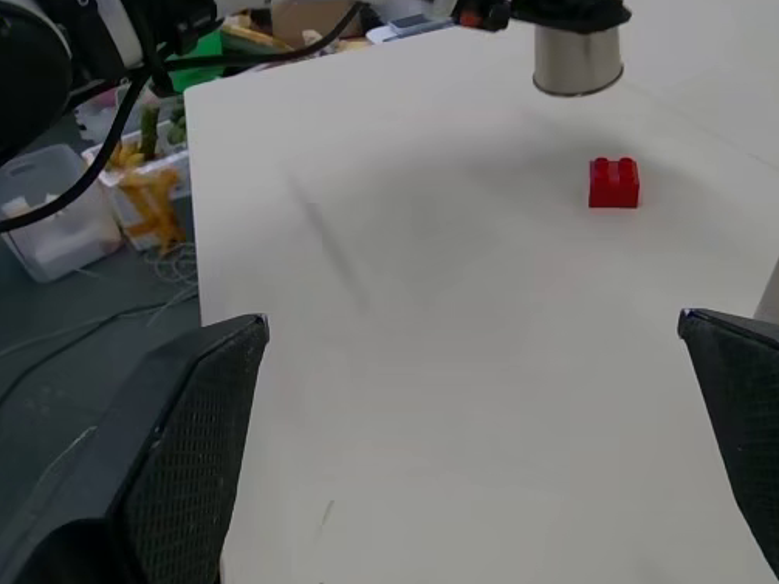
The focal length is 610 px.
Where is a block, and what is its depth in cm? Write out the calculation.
Position in the image: (615, 183)
Opposite edges: (589, 182), (638, 182)
Apparent size = 638 − 589 = 49 px
Actual size ≈ 3.0 cm
Depth = focal length × actual size / apparent size = 610 × 3.0 / 49 = 37.3 cm
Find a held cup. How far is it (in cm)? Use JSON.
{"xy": [575, 41], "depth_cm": 37.8}
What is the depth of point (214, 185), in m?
0.482
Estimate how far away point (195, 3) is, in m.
0.279
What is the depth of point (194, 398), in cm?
7.3
